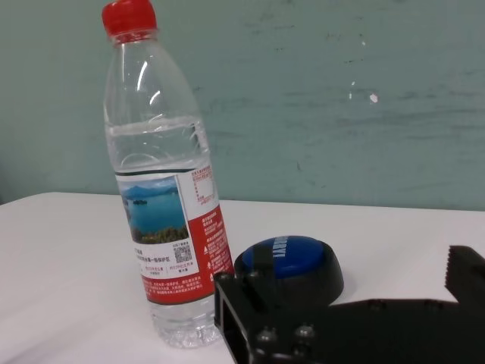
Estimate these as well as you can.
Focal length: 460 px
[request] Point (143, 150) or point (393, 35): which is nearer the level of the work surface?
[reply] point (143, 150)
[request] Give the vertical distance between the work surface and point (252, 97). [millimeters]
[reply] 140 millimeters
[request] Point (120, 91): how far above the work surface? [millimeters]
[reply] 175 millimeters
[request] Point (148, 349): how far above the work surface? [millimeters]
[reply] 0 millimeters
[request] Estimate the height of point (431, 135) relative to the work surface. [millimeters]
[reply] 78 millimeters
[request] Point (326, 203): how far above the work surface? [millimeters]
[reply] 0 millimeters
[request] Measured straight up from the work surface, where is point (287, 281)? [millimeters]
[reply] 31 millimeters
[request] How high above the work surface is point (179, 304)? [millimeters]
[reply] 39 millimeters
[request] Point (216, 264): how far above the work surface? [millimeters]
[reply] 57 millimeters
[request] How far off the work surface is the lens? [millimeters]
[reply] 176 millimeters
